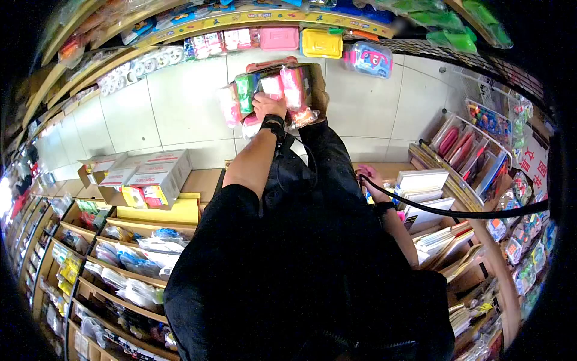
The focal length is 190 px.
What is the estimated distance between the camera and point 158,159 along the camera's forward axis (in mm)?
1166

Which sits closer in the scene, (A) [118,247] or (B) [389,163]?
(A) [118,247]

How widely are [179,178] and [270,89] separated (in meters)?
0.92

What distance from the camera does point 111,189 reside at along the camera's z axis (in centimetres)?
115.0

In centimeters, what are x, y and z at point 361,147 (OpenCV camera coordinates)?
(69.2, -26.5, 146.2)

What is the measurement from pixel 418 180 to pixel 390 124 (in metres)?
0.57

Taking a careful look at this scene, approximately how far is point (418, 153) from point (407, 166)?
0.29m

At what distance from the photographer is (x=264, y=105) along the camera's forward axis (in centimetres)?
51.0

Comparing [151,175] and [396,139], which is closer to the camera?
[151,175]

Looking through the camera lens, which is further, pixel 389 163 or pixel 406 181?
pixel 389 163

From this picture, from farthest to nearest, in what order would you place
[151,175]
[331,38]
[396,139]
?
[396,139] → [151,175] → [331,38]

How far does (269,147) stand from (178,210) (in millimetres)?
876

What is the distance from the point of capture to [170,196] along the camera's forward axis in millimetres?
963

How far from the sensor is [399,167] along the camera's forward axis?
167.3 cm

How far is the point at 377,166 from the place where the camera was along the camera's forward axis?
5.370ft

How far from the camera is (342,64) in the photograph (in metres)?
1.02

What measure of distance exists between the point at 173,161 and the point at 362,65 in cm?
131.8

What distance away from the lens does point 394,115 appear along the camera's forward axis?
4.206 feet

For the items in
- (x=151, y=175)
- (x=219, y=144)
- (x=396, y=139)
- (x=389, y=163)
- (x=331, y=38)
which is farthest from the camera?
(x=389, y=163)

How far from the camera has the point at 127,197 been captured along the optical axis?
0.85m

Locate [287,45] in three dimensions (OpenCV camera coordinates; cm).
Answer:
(4.1, -73.3, 83.6)

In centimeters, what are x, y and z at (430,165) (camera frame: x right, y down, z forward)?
(138.0, -12.3, 128.6)

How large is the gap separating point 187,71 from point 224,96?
2.288 ft
